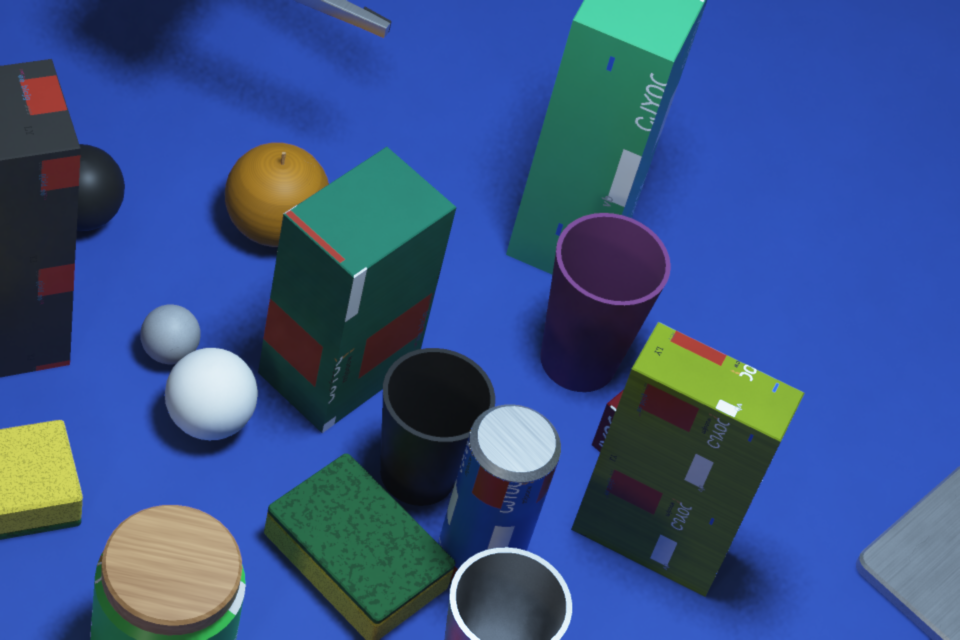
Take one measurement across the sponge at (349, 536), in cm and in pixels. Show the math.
Physical size ≈ 10.4 cm
Edges: (299, 484), (419, 609)
Size in pixels = sqrt((419 - 299)^2 + (609 - 484)^2) = 173 px
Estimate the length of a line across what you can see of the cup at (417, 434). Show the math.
Physical size ≈ 9.9 cm
Edges: (389, 490), (459, 353)
Size in pixels = sqrt((459 - 389)^2 + (490 - 353)^2) = 154 px
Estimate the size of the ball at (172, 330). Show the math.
Physical size ≈ 3.7 cm
Edges: (145, 350), (194, 316)
Size in pixels = sqrt((194 - 145)^2 + (350 - 316)^2) = 60 px
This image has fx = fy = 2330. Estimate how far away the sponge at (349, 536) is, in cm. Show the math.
Depth = focal length * physical size / size in pixels = 2330 * 10.4 / 173 = 140.1 cm
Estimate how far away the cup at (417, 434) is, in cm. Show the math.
Depth = focal length * physical size / size in pixels = 2330 * 9.9 / 154 = 149.8 cm
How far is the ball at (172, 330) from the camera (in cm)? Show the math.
Depth = focal length * physical size / size in pixels = 2330 * 3.7 / 60 = 143.7 cm
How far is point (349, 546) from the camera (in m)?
1.385
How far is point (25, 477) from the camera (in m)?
1.375
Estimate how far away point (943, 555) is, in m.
1.476
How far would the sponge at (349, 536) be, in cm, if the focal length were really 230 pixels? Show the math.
Depth = focal length * physical size / size in pixels = 230 * 10.4 / 173 = 13.8 cm
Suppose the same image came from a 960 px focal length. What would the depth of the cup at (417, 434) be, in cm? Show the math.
Depth = focal length * physical size / size in pixels = 960 * 9.9 / 154 = 61.7 cm
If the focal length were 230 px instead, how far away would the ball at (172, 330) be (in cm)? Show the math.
Depth = focal length * physical size / size in pixels = 230 * 3.7 / 60 = 14.2 cm
